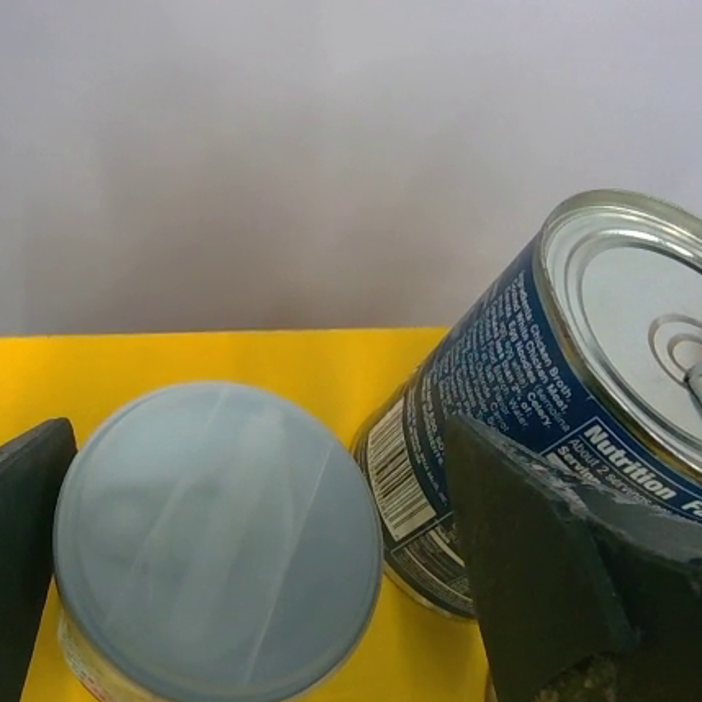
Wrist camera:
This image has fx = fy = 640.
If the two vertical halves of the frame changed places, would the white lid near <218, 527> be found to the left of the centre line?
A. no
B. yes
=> A
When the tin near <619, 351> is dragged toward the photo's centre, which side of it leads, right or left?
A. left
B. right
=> A
